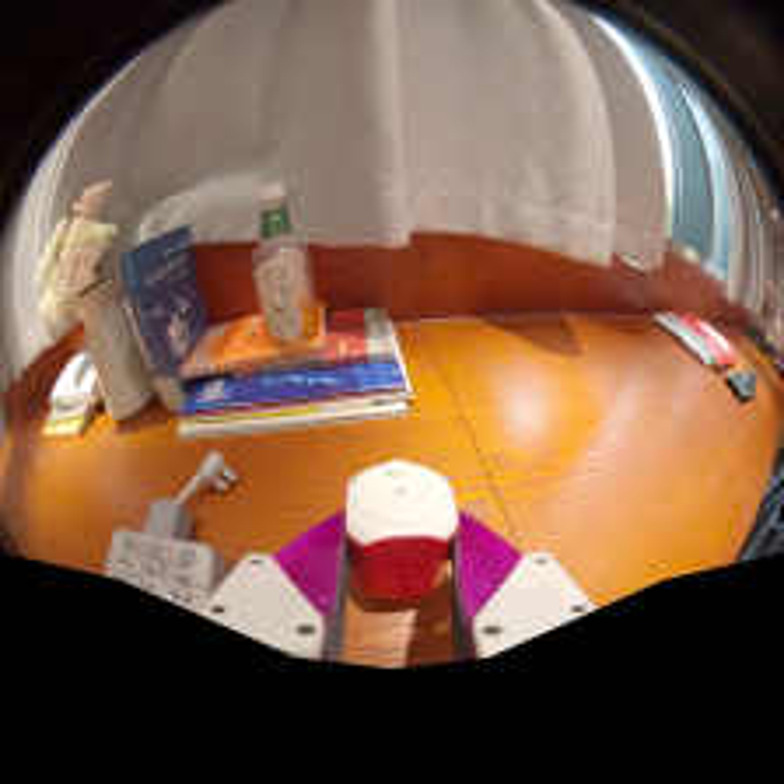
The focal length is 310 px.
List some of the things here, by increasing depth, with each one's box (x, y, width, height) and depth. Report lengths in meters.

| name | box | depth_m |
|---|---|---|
| white power strip | [200, 553, 126, 105] | 0.069 |
| white power strip | [472, 553, 123, 105] | 0.070 |
| clear glass bottle | [252, 186, 66, 171] | 0.301 |
| blue book | [119, 228, 91, 185] | 0.315 |
| blue book | [178, 360, 228, 56] | 0.359 |
| orange book | [178, 304, 148, 74] | 0.395 |

